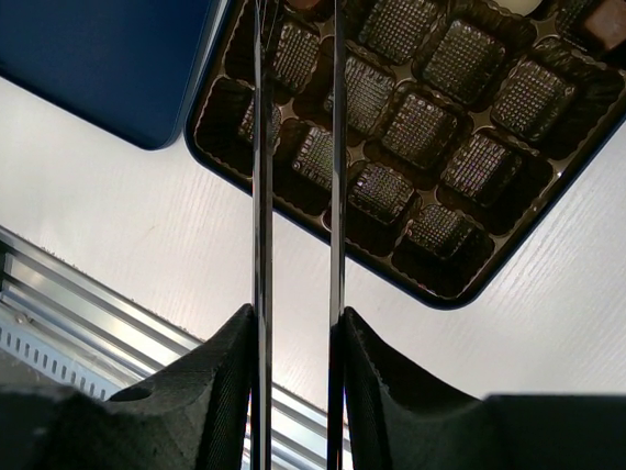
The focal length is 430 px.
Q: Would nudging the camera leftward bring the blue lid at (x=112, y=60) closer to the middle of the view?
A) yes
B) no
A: A
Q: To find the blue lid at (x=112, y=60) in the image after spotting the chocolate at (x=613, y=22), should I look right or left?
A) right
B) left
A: B
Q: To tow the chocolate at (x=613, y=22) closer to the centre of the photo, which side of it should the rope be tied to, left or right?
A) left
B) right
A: A
